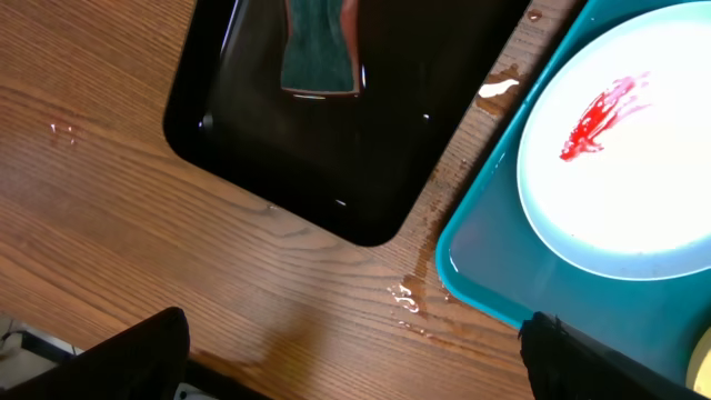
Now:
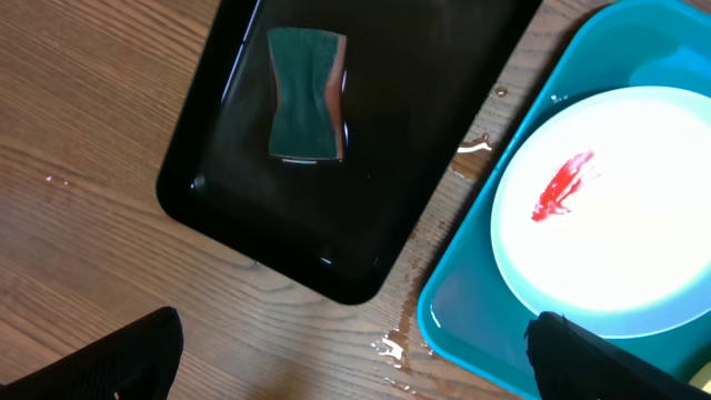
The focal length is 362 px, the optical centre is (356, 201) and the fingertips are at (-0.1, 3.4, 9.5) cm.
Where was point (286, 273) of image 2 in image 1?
[301, 215]
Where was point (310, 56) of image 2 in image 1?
out of view
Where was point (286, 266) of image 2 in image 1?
[300, 207]
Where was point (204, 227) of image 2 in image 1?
[216, 168]
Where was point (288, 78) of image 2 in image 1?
[300, 1]
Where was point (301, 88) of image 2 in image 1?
[315, 12]
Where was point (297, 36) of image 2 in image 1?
out of view
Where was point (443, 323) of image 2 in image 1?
[462, 268]
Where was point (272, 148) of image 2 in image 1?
[284, 81]
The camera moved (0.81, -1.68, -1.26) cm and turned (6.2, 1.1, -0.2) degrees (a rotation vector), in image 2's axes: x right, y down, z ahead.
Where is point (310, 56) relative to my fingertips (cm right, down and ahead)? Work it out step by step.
In image 1: out of view, so can't triangulate
Estimated depth ≈ 24.9 cm
Right of the camera = (x − centre x) × depth ÷ focal length = (310 − 356) × 24.9 ÷ 362 = -3.2 cm
Down from the camera = (y − centre y) × depth ÷ focal length = (56 − 201) × 24.9 ÷ 362 = -10.0 cm
Offset = (right, down, depth) − fingertips = (-3.2, -10.0, 24.9) − (-0.1, 3.4, 9.5) = (-3.1, -13.4, 15.4) cm
Between the fingers? no
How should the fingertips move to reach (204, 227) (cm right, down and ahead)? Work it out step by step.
In image 1: (216, 168)
Lens distortion: small
Without the rotation = (216, 168) rotated by (-6.2, -1.1, 0.2) degrees = (209, 207)
Shift in y = 207 − 227 = -20 px
Pixels from centre = 207 − 201 = 6 px
Depth = (focal length × move down − pixels from centre × move ahead) ÷ shift = (362 × (-1.68) − 6 × (-1.26)) ÷ (-20) = (-608.16 − (-7.56)) ÷ (-20) = -600.6 ÷ (-20) = 30.0 cm
Right of the camera = (x − centre x) × depth ÷ focal length = (204 − 356) × 30.0 ÷ 362 = -12.6 cm
Down from the camera = (y − centre y) × depth ÷ focal length = (227 − 201) × 30.0 ÷ 362 = 2.2 cm
Offset = (right, down, depth) − fingertips = (-12.6, 2.2, 30.0) − (-0.1, 3.4, 9.5) = (-12.5, -1.2, 20.5) cm
Between the fingers? no
